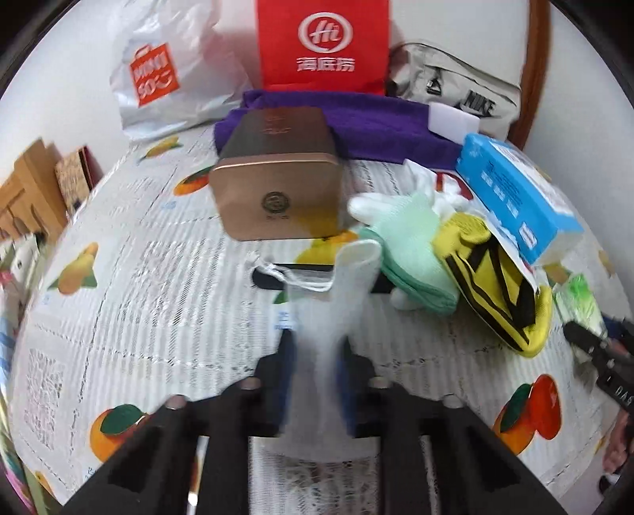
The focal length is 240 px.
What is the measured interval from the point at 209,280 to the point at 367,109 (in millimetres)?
392

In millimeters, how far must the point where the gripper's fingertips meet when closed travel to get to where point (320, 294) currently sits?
25

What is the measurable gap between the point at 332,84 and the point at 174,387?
1.540 ft

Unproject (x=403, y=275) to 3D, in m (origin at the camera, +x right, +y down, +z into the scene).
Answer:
(0.049, 0.000, 0.126)

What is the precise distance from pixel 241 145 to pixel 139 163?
265mm

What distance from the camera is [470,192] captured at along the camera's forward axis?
0.726ft

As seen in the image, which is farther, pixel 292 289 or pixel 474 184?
pixel 474 184

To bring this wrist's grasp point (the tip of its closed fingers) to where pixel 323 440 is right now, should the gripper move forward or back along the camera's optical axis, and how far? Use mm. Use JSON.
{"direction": "back", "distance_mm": 34}

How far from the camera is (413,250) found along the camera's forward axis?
0.13m

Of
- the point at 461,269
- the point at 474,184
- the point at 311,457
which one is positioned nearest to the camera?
the point at 311,457

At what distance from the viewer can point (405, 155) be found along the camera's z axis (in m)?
0.23

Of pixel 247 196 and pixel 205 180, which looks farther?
pixel 205 180

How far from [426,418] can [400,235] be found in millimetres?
99

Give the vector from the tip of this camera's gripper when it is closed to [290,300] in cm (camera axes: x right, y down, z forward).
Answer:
(-1.3, -2.0, 1.0)

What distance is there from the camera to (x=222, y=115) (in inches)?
12.76

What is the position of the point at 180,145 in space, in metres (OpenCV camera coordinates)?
(-0.199, -0.194, 0.286)

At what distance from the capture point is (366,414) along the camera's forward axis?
6.6 centimetres

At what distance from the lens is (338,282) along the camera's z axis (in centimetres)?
12.9

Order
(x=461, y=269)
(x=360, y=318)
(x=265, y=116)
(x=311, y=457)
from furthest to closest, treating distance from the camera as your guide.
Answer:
(x=265, y=116) > (x=360, y=318) > (x=461, y=269) > (x=311, y=457)

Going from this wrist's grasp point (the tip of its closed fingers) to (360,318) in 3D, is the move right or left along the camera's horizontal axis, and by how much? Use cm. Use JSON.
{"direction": "right", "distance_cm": 2.7}

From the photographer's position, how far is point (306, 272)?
154mm

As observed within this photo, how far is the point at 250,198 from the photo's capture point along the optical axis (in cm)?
14.2

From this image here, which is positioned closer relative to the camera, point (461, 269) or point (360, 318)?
point (461, 269)

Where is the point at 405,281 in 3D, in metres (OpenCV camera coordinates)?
(0.050, 0.003, 0.127)

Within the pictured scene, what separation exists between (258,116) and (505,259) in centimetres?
23.0

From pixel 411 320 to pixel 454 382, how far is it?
4.7 cm

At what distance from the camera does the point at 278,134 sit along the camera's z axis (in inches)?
5.75
